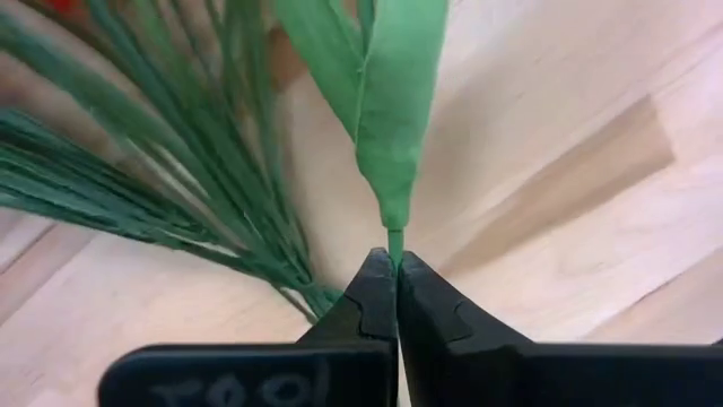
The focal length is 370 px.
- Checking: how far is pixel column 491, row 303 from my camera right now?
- 152 mm
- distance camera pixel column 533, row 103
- 124 mm
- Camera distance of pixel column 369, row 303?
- 72 mm
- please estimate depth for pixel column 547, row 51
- 119 mm
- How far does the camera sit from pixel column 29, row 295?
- 125 mm
